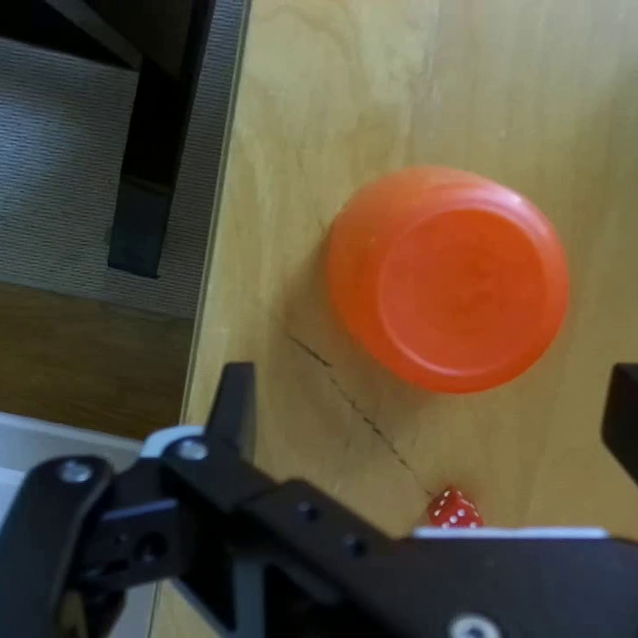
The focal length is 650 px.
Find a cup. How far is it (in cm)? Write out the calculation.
Pixel: (469, 288)
Opposite edges: (396, 375), (493, 181)
Size in pixels = sqrt((493 - 396)^2 + (375 - 181)^2) = 217 px
Real size: about 5.6 cm
Depth = focal length * real size / size in pixels = 650 * 5.6 / 217 = 16.8 cm
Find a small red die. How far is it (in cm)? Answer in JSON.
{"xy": [454, 509], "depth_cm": 26.1}
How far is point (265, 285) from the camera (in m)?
0.26
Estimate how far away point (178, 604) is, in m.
0.28
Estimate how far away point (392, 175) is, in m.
0.24
